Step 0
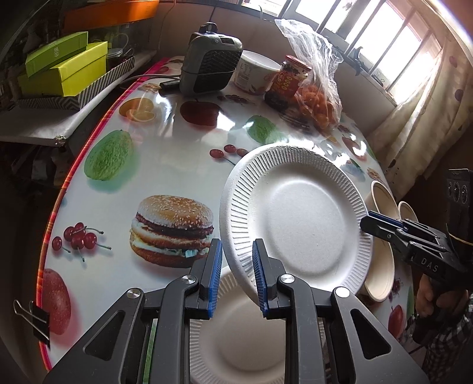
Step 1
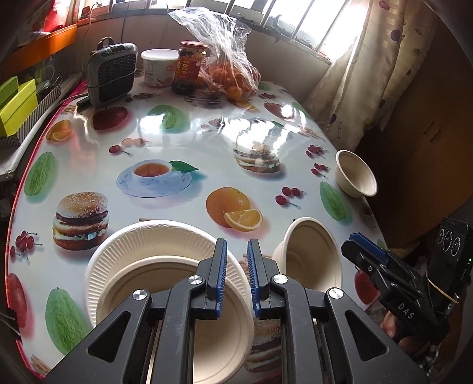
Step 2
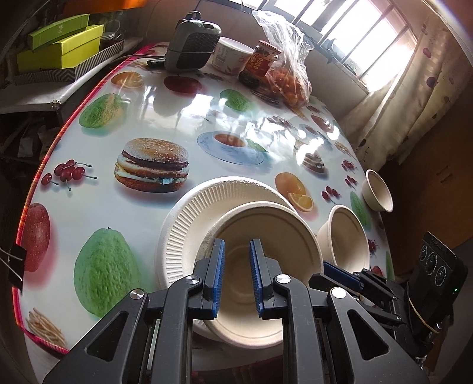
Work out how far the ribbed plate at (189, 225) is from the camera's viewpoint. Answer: Around 16.6 centimeters
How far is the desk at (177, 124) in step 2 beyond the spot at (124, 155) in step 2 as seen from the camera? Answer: Around 5.8 centimeters
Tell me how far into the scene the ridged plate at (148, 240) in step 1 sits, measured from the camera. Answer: Around 16.7 centimeters
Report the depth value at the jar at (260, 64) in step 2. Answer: Around 36.1 centimeters
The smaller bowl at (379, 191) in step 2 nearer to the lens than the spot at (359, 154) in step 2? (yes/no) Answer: Yes
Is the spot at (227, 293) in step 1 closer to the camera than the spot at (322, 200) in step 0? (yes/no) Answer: Yes
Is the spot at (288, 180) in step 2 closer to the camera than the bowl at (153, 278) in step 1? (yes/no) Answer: No
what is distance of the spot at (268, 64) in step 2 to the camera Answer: Around 36.3 centimeters
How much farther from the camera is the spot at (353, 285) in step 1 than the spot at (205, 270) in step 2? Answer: 15.2 centimeters
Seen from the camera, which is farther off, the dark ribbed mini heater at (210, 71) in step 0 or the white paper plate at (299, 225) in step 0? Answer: The dark ribbed mini heater
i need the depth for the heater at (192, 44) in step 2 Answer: Around 26.4 centimeters
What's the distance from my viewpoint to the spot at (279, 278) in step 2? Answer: Around 8.1 centimeters
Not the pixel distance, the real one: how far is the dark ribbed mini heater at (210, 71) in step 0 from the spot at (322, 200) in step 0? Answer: Around 28.4 centimeters
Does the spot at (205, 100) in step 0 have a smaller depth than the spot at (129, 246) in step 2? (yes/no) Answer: No
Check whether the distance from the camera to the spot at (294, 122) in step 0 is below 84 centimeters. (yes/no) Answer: Yes
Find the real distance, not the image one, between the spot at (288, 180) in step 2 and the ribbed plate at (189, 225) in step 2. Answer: Around 19.4 centimeters
